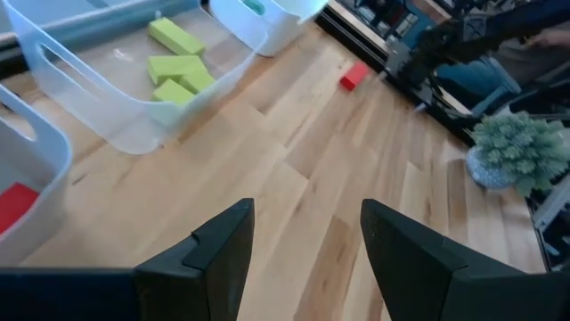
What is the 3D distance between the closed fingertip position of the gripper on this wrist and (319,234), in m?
0.207

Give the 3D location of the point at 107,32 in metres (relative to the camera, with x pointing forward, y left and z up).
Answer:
(0.303, 0.191, 0.138)

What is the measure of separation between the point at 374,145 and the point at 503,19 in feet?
0.992

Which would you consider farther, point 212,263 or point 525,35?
point 525,35

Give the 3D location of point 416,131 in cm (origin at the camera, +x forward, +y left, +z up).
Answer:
(54.4, -24.5, 5.9)

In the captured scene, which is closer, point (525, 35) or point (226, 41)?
point (226, 41)

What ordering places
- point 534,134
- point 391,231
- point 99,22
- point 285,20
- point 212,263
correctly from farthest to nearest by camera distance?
1. point 534,134
2. point 285,20
3. point 99,22
4. point 391,231
5. point 212,263

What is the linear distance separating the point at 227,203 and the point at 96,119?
13.1 centimetres

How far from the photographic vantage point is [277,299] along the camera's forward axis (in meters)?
0.249

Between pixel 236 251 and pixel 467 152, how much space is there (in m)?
0.659

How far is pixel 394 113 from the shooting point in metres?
0.540

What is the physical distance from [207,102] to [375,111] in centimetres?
31.5

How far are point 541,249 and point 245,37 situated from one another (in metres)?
0.636

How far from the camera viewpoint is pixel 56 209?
18.1 centimetres

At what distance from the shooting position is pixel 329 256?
29.9 centimetres

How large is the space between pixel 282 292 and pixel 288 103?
0.808 feet

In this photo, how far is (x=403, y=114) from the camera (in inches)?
21.82

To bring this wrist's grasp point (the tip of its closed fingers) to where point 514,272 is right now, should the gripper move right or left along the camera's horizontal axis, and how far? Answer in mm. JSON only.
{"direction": "right", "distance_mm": 38}

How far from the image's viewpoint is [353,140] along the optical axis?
429 mm

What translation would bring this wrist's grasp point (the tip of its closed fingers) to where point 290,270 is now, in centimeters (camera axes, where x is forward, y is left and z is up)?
(16.0, 0.6, -8.1)

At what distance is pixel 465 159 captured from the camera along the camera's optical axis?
0.569 meters

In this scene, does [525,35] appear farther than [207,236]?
Yes

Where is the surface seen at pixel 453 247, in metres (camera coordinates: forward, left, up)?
(0.070, -0.041, -0.021)

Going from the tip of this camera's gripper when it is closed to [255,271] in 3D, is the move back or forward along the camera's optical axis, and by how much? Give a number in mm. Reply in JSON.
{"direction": "forward", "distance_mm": 143}

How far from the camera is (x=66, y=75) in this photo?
214 mm

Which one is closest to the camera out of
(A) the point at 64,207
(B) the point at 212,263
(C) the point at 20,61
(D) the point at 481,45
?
(B) the point at 212,263

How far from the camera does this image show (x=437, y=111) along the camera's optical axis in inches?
23.86
